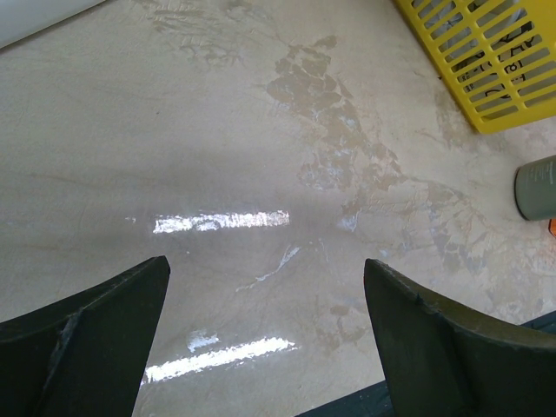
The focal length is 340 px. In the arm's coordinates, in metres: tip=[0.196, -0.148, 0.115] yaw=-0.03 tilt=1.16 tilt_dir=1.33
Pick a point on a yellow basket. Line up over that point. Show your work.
Yellow basket: at (491, 48)
Spot straight below the gripper: (206, 281)
Gap right in the image ≈ 0.276 m
Gap up in the image ≈ 0.251 m
Image right, in the arm's axes = (cos(yaw), sin(yaw)) = (cos(-0.03), sin(-0.03)) = (1.000, -0.030)
Image up, in the arm's axes = (-sin(yaw), cos(yaw)) = (0.030, 1.000)
Move = gap right × image right + gap up × image up = 0.276 × (1.000, -0.030) + 0.251 × (0.030, 1.000) = (0.284, 0.243) m
New position = tip + move = (0.196, -0.148) + (0.284, 0.243) = (0.480, 0.095) m
Distance to move = √(0.284² + 0.243²) = 0.374 m
Lined up already (within 0.02 m)? 0.374 ≥ 0.02, so no
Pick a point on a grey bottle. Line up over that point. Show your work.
Grey bottle: at (535, 177)
Spot straight below the gripper: (206, 281)
Gap right in the image ≈ 0.402 m
Gap up in the image ≈ 0.138 m
Image right, in the arm's axes = (cos(yaw), sin(yaw)) = (cos(-0.03), sin(-0.03)) = (1.000, -0.030)
Image up, in the arm's axes = (-sin(yaw), cos(yaw)) = (0.030, 1.000)
Move = gap right × image right + gap up × image up = 0.402 × (1.000, -0.030) + 0.138 × (0.030, 1.000) = (0.406, 0.126) m
New position = tip + move = (0.196, -0.148) + (0.406, 0.126) = (0.602, -0.022) m
Distance to move = √(0.406² + 0.126²) = 0.425 m
Lined up already (within 0.02 m)? 0.425 ≥ 0.02, so no
